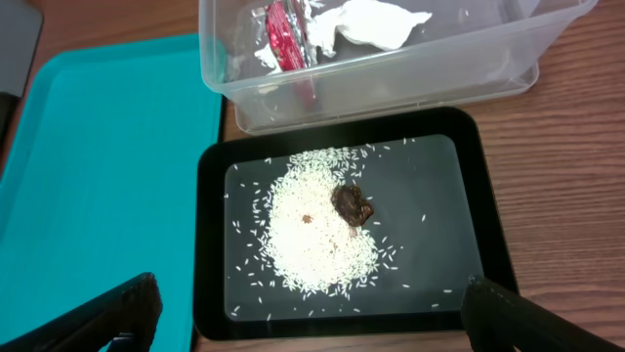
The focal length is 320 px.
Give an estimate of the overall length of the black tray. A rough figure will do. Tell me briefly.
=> Roughly 27 cm at its longest.
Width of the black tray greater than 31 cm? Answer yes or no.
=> No
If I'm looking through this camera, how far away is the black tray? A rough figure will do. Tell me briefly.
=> Roughly 31 cm.
